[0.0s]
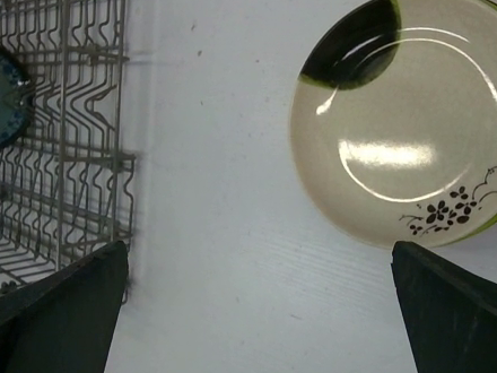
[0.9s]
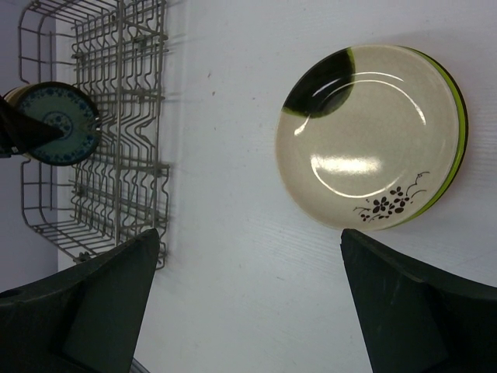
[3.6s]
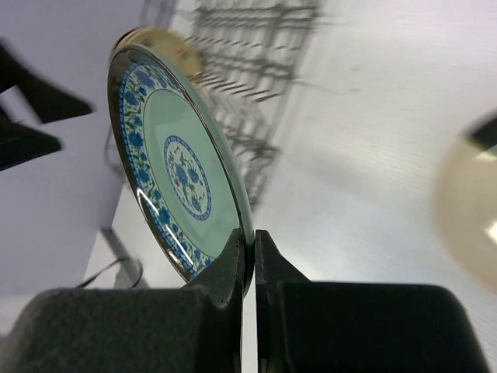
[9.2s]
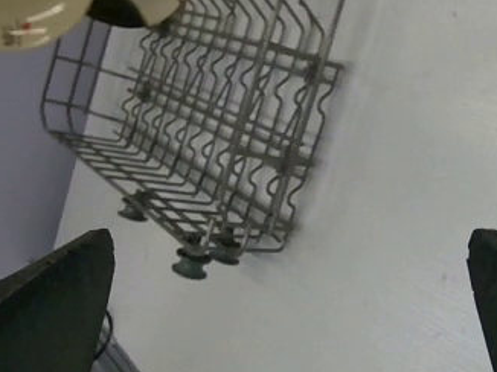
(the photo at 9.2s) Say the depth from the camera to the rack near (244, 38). Approximately 59.6 cm.
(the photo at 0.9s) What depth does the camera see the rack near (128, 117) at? Approximately 53.8 cm.
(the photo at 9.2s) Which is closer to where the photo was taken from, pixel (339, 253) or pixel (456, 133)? Pixel (456, 133).
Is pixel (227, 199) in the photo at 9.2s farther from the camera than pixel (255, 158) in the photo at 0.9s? Yes.
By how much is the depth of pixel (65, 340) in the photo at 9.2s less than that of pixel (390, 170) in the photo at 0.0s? 14.9 cm.
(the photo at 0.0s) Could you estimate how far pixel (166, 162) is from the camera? Approximately 45.3 cm.
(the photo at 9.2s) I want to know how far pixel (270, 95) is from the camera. Approximately 55.8 cm.
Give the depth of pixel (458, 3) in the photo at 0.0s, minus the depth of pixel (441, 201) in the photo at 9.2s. -17.0 cm.
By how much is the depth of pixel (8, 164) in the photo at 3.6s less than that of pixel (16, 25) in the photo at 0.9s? 40.0 cm.
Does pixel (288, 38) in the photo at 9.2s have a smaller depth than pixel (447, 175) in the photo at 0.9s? No.
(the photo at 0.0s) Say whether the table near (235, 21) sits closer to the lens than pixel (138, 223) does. Yes.
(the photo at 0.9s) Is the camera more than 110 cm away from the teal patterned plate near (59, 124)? No.
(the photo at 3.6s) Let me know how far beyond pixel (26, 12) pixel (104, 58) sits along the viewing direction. Approximately 10.8 cm.
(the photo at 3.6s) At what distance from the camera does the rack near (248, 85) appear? Approximately 50.1 cm.
